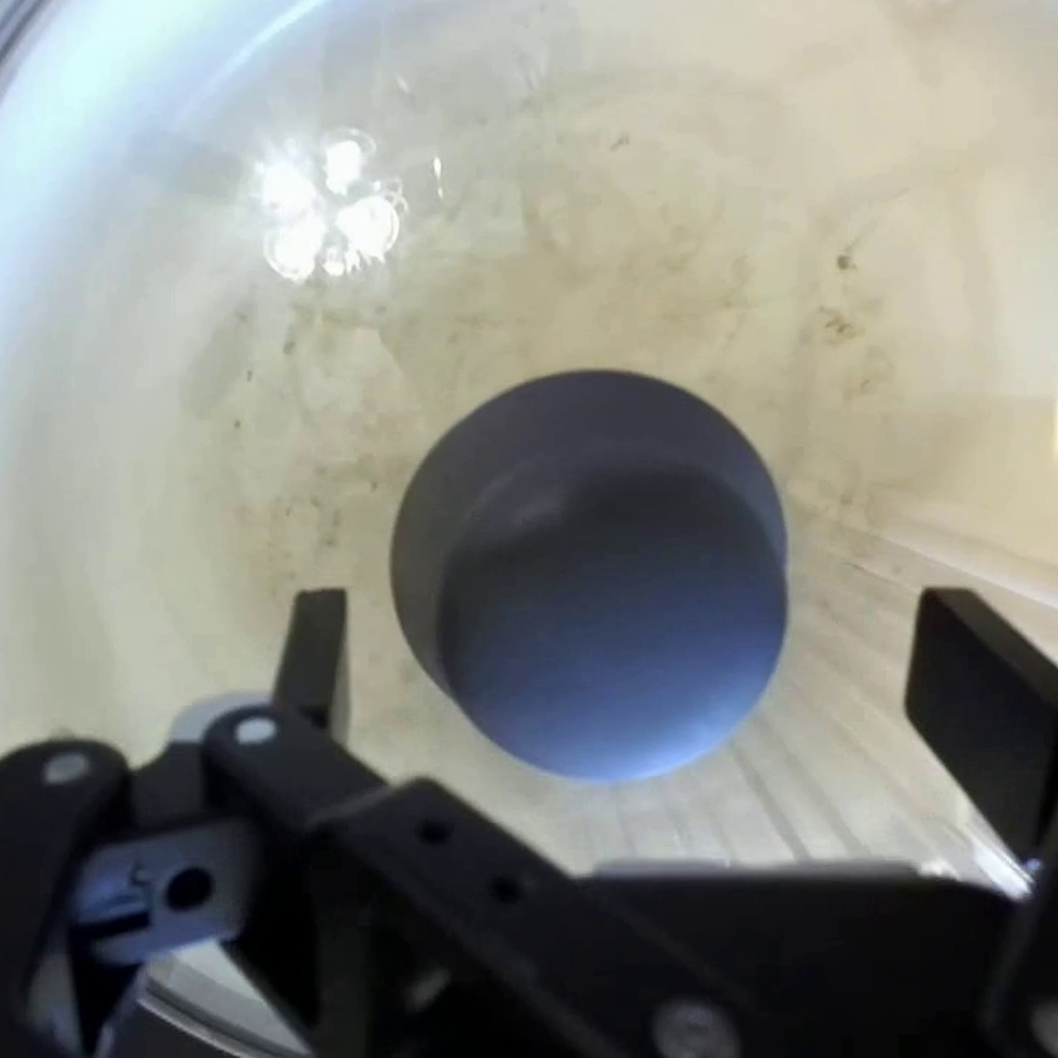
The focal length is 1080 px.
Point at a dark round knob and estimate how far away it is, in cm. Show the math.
Pixel: (614, 632)
Edges: (589, 371), (589, 781)
Size in the image = 781 - 371 = 410 px
Actual size: about 6.1 cm
Distance = focal length * actual size / size in the image = 1080 * 6.1 / 410 = 16.1 cm
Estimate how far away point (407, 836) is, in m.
0.09
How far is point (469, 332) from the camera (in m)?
0.26
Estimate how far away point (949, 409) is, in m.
0.26
